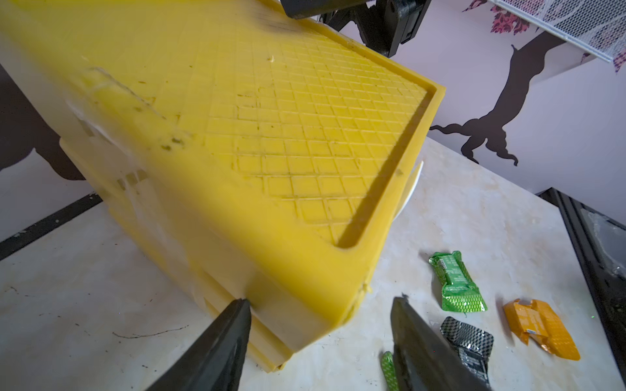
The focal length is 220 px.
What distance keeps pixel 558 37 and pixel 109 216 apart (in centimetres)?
81.4

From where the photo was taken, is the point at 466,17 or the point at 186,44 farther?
the point at 466,17

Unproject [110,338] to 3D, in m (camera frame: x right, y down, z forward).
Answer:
(-0.187, 0.130, 0.199)

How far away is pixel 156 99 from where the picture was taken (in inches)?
3.32

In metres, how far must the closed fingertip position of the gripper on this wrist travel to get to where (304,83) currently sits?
0.110

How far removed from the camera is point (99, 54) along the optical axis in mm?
92

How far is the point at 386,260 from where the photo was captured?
1.077ft

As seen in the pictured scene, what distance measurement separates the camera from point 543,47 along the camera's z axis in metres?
0.467

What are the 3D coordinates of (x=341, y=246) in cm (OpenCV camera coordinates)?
(0.7, 1.6, 6.3)

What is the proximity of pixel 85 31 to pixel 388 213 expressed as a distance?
0.151 meters

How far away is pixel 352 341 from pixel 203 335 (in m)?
0.229

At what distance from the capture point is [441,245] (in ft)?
1.236

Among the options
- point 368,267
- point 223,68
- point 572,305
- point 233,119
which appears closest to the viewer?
point 368,267

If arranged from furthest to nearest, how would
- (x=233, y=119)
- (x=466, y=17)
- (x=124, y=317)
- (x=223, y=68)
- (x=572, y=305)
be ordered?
1. (x=466, y=17)
2. (x=572, y=305)
3. (x=124, y=317)
4. (x=223, y=68)
5. (x=233, y=119)

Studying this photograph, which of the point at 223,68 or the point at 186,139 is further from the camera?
the point at 223,68

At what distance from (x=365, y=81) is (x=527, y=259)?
48.4 cm

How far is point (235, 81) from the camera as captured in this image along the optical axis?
10.6 centimetres

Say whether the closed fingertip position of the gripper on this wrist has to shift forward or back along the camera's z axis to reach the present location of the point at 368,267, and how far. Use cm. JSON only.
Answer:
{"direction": "back", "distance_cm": 3.5}

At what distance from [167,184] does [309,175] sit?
0.145 ft

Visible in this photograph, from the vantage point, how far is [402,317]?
83 millimetres

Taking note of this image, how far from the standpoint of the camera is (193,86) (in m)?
0.095

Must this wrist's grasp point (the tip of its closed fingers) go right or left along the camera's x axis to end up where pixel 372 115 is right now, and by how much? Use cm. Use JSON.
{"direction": "right", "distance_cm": 3.2}

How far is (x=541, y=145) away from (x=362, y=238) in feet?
2.478

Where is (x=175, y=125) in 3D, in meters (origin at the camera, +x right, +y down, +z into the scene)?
(-0.046, -0.019, 0.071)

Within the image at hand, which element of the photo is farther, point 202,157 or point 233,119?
point 233,119

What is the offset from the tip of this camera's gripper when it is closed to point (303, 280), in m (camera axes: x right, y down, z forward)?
(-0.003, -0.029, -0.041)

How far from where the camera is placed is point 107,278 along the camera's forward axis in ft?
0.742
